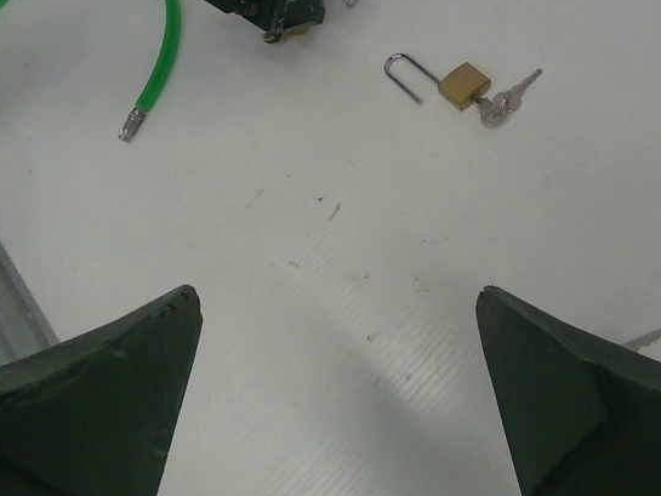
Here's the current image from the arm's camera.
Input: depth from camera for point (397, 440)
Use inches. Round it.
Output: 12
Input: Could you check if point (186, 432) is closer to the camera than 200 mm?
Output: No.
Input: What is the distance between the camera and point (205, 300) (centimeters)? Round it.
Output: 37
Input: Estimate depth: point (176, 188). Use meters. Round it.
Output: 0.41
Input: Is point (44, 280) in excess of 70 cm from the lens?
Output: No.
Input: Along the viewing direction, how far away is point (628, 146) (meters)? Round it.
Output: 0.31
